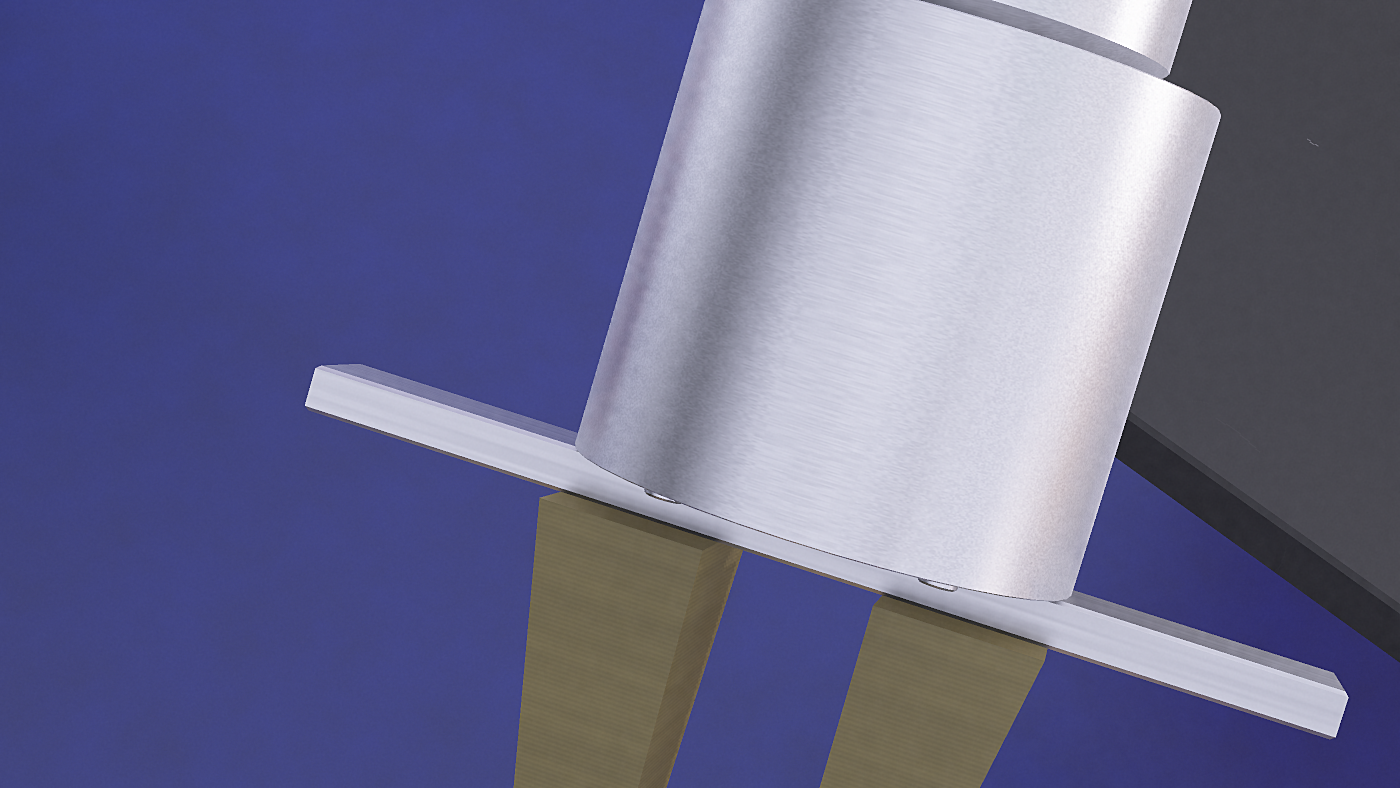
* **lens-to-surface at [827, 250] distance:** 26 cm
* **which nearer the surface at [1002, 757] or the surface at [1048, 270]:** the surface at [1048, 270]
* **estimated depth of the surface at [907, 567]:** 26 cm
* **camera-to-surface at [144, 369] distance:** 183 cm
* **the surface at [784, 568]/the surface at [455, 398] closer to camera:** the surface at [455, 398]
